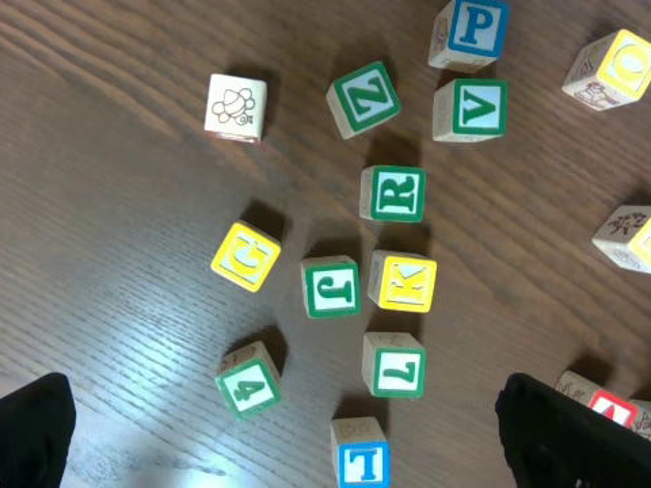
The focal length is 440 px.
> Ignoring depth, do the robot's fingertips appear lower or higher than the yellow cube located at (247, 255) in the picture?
lower
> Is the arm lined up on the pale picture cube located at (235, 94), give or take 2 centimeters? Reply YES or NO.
NO
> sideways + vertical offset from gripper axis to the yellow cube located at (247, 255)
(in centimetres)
1.9 centimeters to the left and 4.1 centimeters down
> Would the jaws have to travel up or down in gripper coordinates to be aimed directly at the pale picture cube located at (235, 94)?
up
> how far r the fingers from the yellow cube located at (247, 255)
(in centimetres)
~15.4 centimeters
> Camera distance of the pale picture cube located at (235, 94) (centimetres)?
~23.6 centimeters
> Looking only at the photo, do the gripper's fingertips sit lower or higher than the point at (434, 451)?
higher
